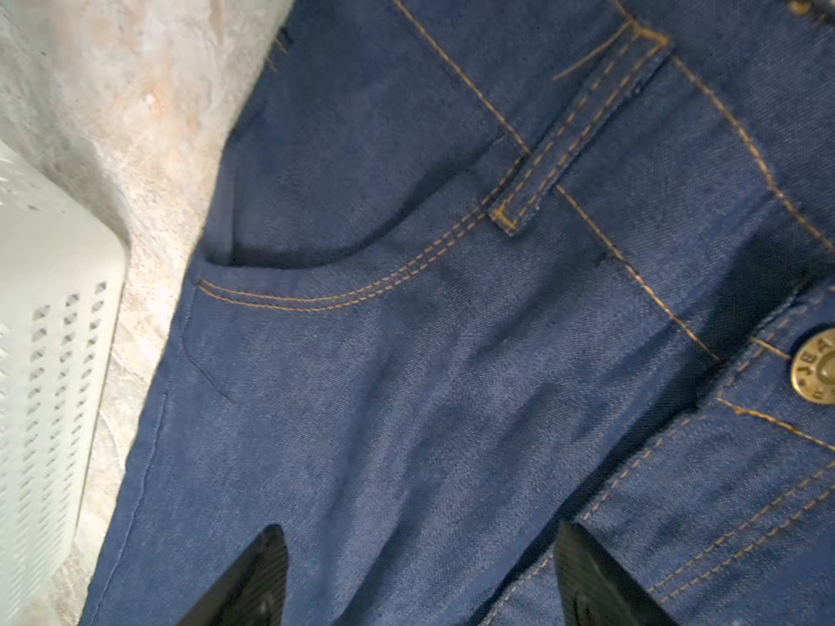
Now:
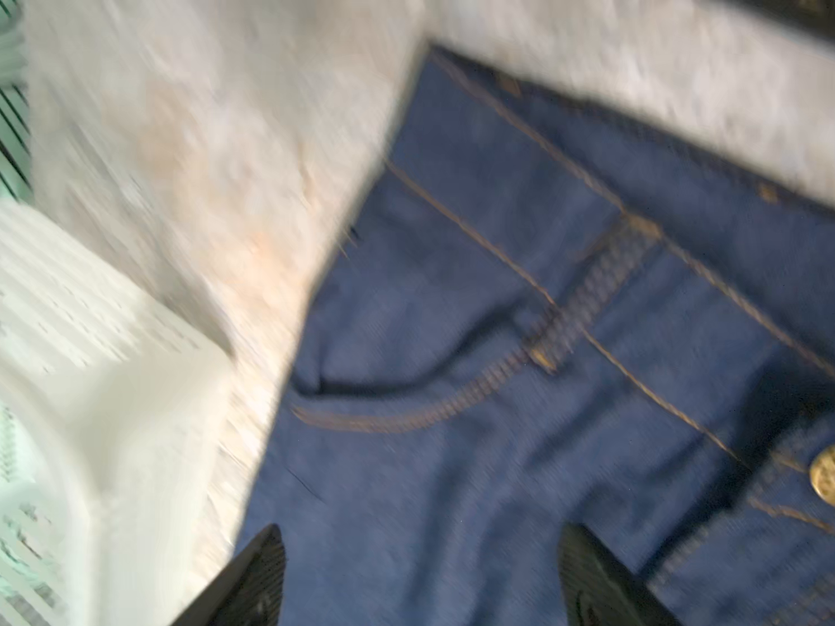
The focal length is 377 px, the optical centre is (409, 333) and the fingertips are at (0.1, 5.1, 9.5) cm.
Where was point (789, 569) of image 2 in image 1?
[743, 482]
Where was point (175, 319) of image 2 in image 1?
[54, 187]
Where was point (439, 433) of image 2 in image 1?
[371, 315]
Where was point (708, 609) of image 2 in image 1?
[649, 530]
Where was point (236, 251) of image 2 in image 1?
[129, 102]
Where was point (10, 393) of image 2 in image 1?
out of view
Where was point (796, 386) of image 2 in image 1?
[786, 261]
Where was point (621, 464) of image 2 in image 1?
[575, 358]
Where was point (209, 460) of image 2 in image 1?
[99, 371]
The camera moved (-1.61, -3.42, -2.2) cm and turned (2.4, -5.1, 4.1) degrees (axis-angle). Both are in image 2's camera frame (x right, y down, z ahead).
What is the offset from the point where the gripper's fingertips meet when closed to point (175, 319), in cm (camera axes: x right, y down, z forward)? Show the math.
In image 1: (54, 187)
Lens distortion: small, but non-square pixels can throw off triangulation
Depth by eye ≈ 21.3 cm
Right of the camera = (x - centre x) × depth / focal length = (175 - 409) × 21.3 / 377 = -13.2 cm
Down from the camera = (y - centre y) × depth / focal length = (319 - 333) × 21.3 / 377 = -0.8 cm
Offset = (right, down, depth) - fingertips = (-13.2, -0.8, 21.3) - (0.1, 5.1, 9.5) = (-13.3, -5.9, 11.8) cm
Would the fingertips close on that exact spot? no
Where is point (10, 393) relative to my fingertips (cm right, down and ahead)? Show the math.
In image 1: out of view, so can't triangulate
Depth by eye ≈ 12.4 cm
Right of the camera = (x - centre x) × depth / focal length = (10 - 409) × 12.4 / 377 = -13.1 cm
Down from the camera = (y - centre y) × depth / focal length = (393 - 333) × 12.4 / 377 = 2.0 cm
Offset = (right, down, depth) - fingertips = (-13.1, 2.0, 12.4) - (0.1, 5.1, 9.5) = (-13.2, -3.1, 2.9) cm
Would the fingertips close on that exact spot? no
